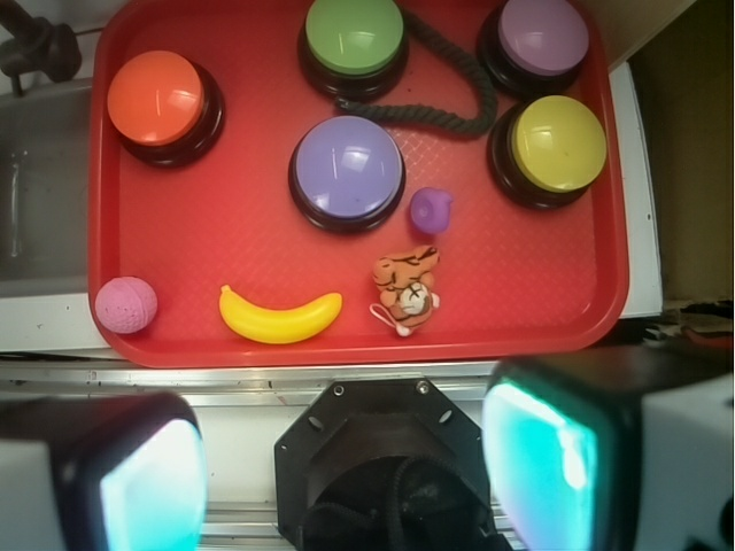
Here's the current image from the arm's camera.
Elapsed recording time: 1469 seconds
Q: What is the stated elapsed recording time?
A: The stated elapsed recording time is 1469 seconds.
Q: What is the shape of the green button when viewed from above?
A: Round and domed
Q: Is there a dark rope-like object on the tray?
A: Yes, a dark rope-like object lies on the tray.
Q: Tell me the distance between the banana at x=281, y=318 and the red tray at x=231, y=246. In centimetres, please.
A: 7.4
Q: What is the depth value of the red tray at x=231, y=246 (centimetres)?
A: 29.9
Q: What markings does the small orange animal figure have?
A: The small orange animal figure has dark stripes.
